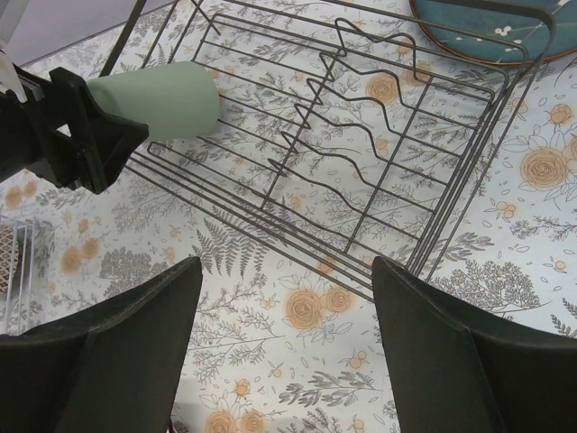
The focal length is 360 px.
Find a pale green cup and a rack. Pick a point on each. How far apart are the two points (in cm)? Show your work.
Pale green cup: pixel (173, 98), depth: about 36.4 cm
Rack: pixel (381, 161), depth: about 39.1 cm
Difference across the image: about 23.0 cm
Depth difference = 39.1 - 36.4 = 2.7 cm
Straight-line distance = sqrt(difference across the image^2 + depth difference^2) = sqrt(23.0^2 + 2.7^2) = 23.2 cm
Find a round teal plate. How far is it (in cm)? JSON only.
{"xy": [529, 32], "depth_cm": 34.8}
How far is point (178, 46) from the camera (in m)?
0.500
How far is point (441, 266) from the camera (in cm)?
35.5
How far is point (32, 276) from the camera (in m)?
0.545
